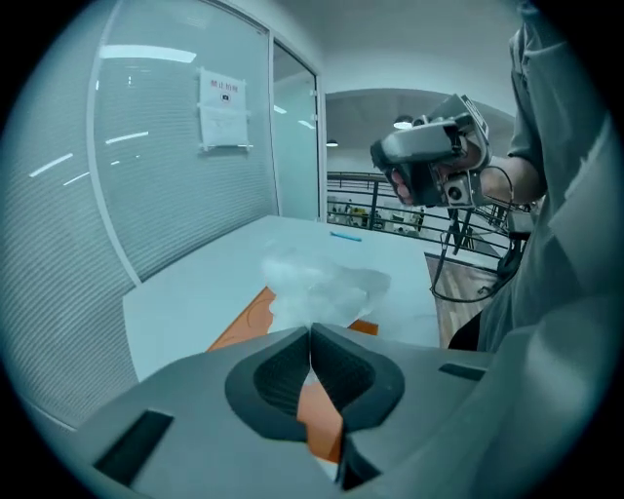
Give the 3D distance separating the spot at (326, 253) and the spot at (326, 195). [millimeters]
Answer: 1642 mm
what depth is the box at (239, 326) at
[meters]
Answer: 0.252 m
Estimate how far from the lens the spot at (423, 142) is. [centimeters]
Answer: 9.1 cm
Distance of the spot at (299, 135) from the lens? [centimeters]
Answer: 132.1 cm
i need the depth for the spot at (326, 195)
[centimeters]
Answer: 202.3 cm
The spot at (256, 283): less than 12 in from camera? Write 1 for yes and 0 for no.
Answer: 0
